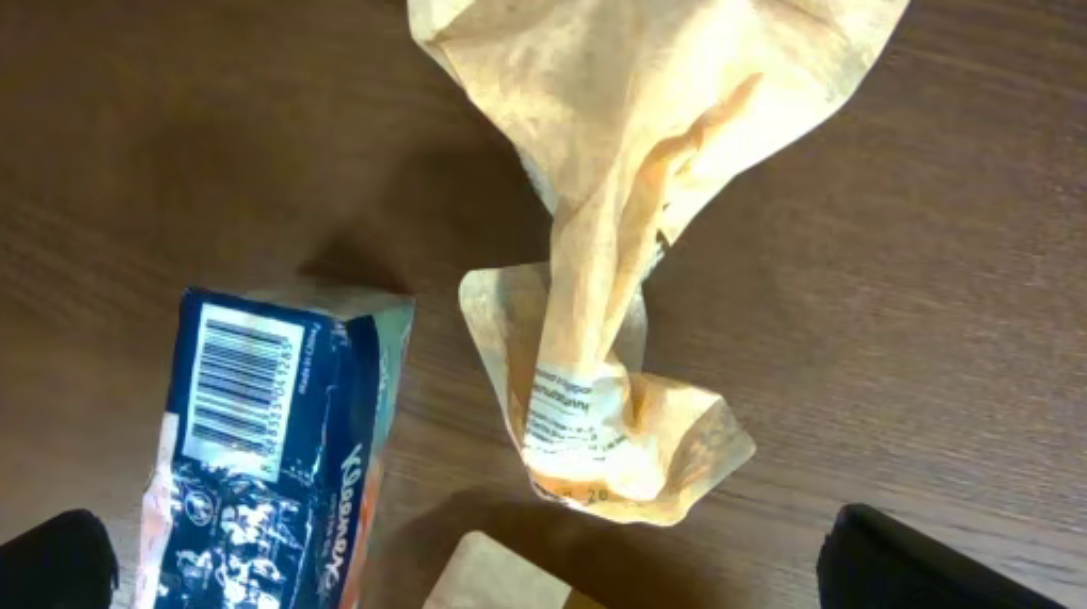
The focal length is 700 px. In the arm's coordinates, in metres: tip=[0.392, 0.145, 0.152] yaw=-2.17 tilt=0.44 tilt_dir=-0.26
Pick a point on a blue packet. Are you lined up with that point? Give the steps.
Blue packet: at (263, 482)
Spot straight below the gripper: (538, 411)
Error right in the image ≈ -0.077 m
Error up in the image ≈ -0.021 m
Image right, in the arm's axes = (cos(yaw), sin(yaw)) = (cos(-2.17), sin(-2.17)) = (-0.564, -0.826)
Image up, in the arm's axes = (-sin(yaw), cos(yaw)) = (0.826, -0.564)
Move = error right × image right + error up × image up = -0.077 × (-0.564, -0.826) + (-0.021) × (0.826, -0.564) = (0.026, 0.075) m
Target = tip + move = (0.392, 0.145) + (0.026, 0.075) = (0.418, 0.220) m
Distance to move = √(0.026² + 0.075²) = 0.079 m
Lined up (within 0.02 m)? 0.079 ≥ 0.02, so no
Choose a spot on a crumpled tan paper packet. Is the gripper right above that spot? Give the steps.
Crumpled tan paper packet: at (625, 239)
Spot straight below the gripper: (538, 411)
Error right in the image ≈ 0.023 m
Error up in the image ≈ 0.047 m
Image right, in the arm's axes = (cos(yaw), sin(yaw)) = (cos(-2.17), sin(-2.17)) = (-0.564, -0.826)
Image up, in the arm's axes = (-sin(yaw), cos(yaw)) = (0.826, -0.564)
Move = error right × image right + error up × image up = 0.023 × (-0.564, -0.826) + 0.047 × (0.826, -0.564) = (0.026, -0.046) m
Target = tip + move = (0.392, 0.145) + (0.026, -0.046) = (0.418, 0.099) m
Distance to move = √(0.026² + (-0.046)²) = 0.053 m
Lined up (within 0.02 m)? 0.053 ≥ 0.02, so no
